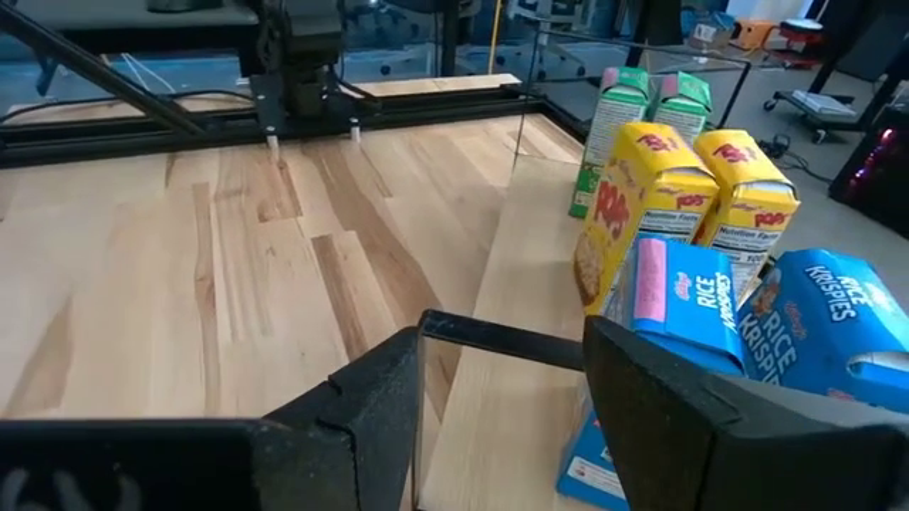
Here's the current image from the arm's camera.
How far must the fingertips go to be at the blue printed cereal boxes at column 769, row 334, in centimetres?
16.7 cm
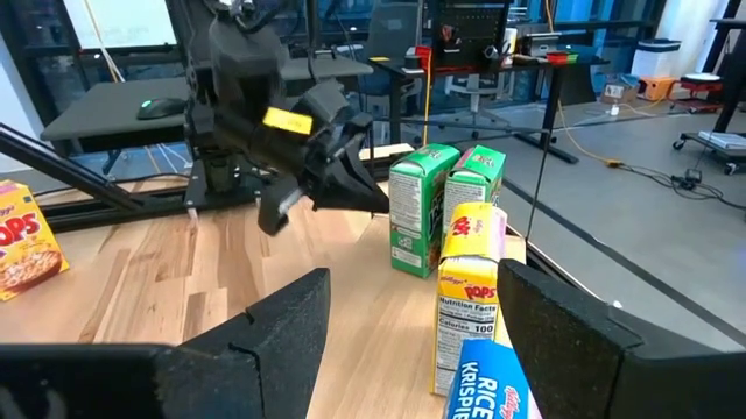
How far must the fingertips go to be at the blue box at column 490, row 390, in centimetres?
6.7 cm
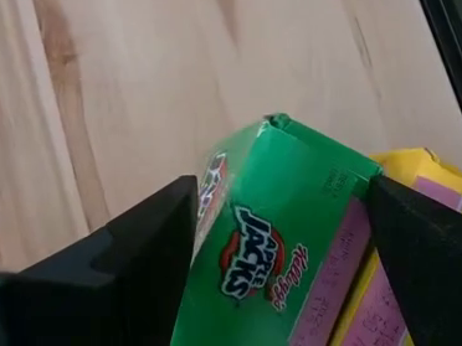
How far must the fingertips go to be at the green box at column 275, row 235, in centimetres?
1.1 cm
